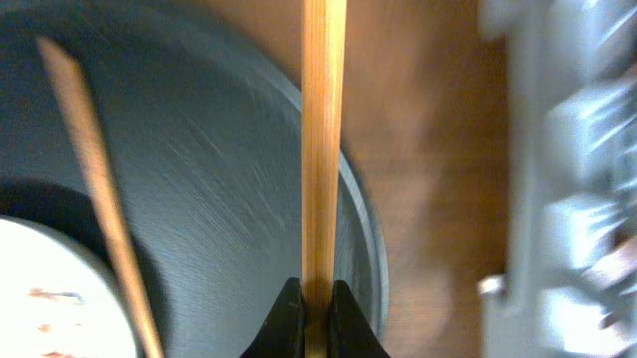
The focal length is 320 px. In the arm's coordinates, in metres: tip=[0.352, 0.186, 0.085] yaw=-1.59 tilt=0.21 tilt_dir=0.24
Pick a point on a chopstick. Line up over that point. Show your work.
Chopstick: pixel (63, 68)
Spot straight below the gripper: (314, 296)
Offset right in the picture ≈ -0.142 m
Offset up in the picture ≈ 0.074 m
Picture right, in the arm's axes = (cos(yaw), sin(yaw)) = (cos(-1.59), sin(-1.59)) = (-0.019, -1.000)
Picture up, in the arm's axes = (-sin(yaw), cos(yaw)) = (1.000, -0.019)
Move = offset right × picture right + offset up × picture up = -0.142 × (-0.019, -1.000) + 0.074 × (1.000, -0.019) = (0.077, 0.141) m
New position = tip + move = (0.352, 0.186) + (0.077, 0.141) = (0.429, 0.327) m
Length of the move = √(0.077² + 0.141²) = 0.161 m
Lined up already (within 0.02 m)? 0.161 ≥ 0.02, so no
